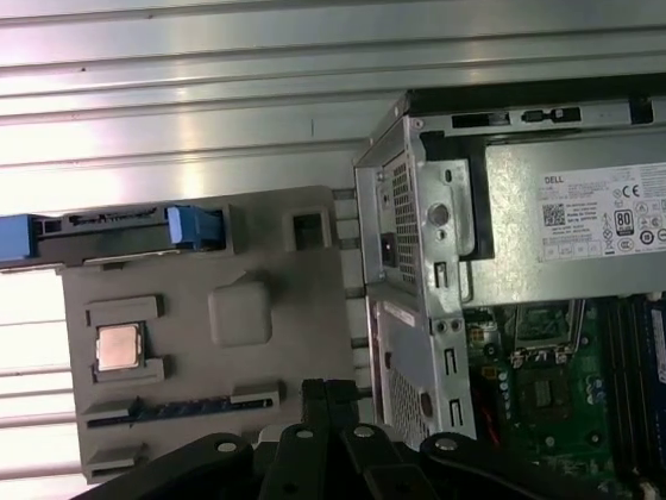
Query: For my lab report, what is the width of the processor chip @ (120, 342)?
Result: 34 millimeters
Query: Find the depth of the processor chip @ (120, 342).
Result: 357 millimeters
